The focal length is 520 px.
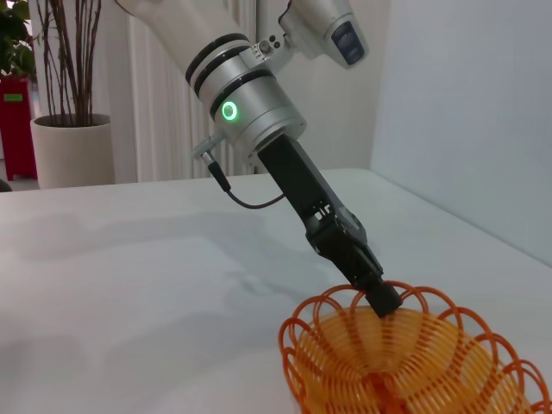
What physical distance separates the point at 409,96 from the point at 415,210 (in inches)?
7.59

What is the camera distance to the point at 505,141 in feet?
1.94

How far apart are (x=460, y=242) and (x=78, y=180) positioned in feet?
5.49

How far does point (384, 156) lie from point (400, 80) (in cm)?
12.2

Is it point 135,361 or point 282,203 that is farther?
point 282,203

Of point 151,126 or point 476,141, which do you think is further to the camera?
point 151,126

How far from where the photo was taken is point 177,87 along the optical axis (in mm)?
1648

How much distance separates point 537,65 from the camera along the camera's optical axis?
54.3 centimetres

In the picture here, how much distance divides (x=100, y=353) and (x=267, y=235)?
0.24 m

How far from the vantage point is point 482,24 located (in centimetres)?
61.1

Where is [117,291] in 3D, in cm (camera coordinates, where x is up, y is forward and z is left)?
(-7.1, 44.4, 13.9)

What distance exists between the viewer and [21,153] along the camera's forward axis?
8.141 feet

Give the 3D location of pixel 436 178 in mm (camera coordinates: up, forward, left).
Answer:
(40, 712, -211)

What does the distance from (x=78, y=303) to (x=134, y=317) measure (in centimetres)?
5.4

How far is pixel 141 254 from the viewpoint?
514 millimetres

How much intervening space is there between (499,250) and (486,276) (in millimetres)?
70

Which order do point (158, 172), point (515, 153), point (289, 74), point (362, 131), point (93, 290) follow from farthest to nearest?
point (158, 172)
point (289, 74)
point (362, 131)
point (515, 153)
point (93, 290)

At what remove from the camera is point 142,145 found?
1685 millimetres

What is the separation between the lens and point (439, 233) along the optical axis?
58.5 centimetres

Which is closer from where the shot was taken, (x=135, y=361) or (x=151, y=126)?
(x=135, y=361)

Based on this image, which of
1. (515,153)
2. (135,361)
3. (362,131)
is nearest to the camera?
(135,361)

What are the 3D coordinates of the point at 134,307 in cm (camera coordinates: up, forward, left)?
(-8.0, 42.0, 11.7)

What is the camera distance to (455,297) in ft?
1.48
